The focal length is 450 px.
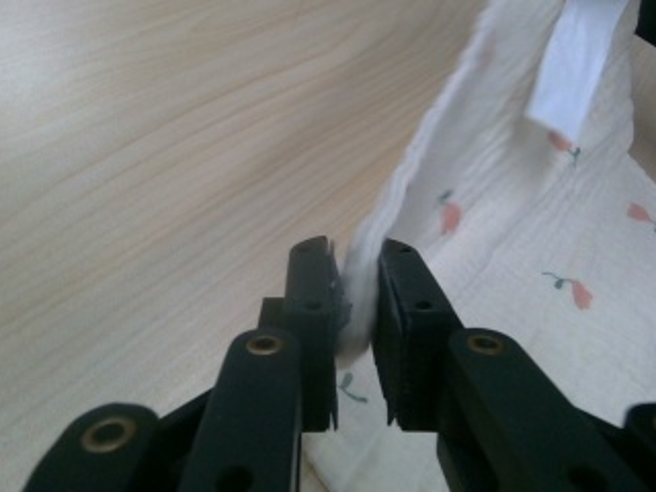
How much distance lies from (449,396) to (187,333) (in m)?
0.116

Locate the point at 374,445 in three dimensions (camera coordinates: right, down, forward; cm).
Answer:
(1.6, 7.2, 16.1)

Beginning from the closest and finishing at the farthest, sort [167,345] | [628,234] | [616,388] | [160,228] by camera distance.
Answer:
[167,345]
[160,228]
[616,388]
[628,234]

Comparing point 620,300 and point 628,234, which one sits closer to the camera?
point 620,300

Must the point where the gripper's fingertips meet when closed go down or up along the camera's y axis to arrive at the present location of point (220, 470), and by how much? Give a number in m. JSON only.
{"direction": "down", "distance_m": 0.017}

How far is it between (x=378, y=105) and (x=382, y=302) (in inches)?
8.06

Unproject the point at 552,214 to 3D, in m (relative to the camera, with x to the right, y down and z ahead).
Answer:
(0.127, -0.018, 0.257)

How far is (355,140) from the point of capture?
24.6cm

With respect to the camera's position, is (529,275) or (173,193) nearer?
(173,193)

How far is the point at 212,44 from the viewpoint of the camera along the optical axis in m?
0.255

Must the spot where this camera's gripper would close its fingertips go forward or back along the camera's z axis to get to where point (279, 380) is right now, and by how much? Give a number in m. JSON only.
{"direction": "back", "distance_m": 0.052}

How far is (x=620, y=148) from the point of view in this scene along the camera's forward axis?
31.6 centimetres

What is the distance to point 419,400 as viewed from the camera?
77 millimetres

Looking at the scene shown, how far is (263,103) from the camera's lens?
24.0 cm

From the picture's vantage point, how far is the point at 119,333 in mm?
155

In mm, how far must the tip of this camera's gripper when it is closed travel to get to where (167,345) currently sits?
81

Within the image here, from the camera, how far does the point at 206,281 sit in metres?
0.175

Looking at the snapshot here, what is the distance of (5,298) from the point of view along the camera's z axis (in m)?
0.149

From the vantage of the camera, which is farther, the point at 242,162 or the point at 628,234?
the point at 628,234

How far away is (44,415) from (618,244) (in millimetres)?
292

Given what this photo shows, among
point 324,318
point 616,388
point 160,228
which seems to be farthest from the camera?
point 616,388

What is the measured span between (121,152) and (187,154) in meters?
0.029

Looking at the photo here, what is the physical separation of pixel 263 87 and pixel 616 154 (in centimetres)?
24.2

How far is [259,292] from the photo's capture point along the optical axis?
180 millimetres

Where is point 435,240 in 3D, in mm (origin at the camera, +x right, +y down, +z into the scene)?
(51, -2, 217)

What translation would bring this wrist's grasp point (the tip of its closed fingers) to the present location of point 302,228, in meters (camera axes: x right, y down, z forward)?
(-0.016, -0.015, 0.089)

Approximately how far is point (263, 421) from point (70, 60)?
0.233 meters
